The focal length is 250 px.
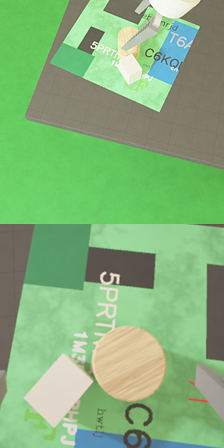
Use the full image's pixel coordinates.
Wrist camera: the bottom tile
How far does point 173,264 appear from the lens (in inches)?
10.34

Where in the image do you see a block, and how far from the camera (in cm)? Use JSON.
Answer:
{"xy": [59, 389], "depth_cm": 19.6}

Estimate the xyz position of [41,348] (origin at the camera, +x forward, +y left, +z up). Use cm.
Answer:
(24.1, 7.0, -1.3)

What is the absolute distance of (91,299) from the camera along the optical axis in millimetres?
250

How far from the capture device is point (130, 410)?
24.3cm

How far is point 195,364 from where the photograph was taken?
0.832 feet

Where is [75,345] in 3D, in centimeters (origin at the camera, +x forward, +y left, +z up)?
(24.4, 3.7, -0.9)

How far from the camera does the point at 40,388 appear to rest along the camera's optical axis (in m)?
0.194

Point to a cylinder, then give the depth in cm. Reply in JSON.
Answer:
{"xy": [129, 364], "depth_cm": 17.7}

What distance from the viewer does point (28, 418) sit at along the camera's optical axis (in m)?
0.234

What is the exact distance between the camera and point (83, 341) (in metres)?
0.245

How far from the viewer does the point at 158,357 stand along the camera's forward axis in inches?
7.05
